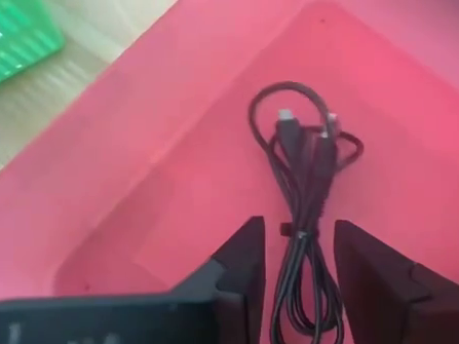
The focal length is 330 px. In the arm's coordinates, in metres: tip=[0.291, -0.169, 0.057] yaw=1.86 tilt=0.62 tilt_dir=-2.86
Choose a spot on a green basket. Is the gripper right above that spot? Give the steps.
Green basket: at (3, 32)
Going straight down, the gripper lands at: (297, 249)
Error right in the picture ≈ -0.138 m
Error up in the picture ≈ 0.098 m
Picture right, in the arm's axes = (cos(yaw), sin(yaw)) = (cos(1.86), sin(1.86)) = (-0.285, 0.958)
Picture up, in the arm's axes = (-sin(yaw), cos(yaw)) = (-0.958, -0.285)
Move = error right × picture right + error up × picture up = -0.138 × (-0.285, 0.958) + 0.098 × (-0.958, -0.285) = (-0.055, -0.160) m
Target = tip + move = (0.291, -0.169) + (-0.055, -0.160) = (0.236, -0.329) m
Length of the move = √((-0.055)² + (-0.160)²) = 0.169 m
Lined up (within 0.02 m)? 0.169 ≥ 0.02, so no
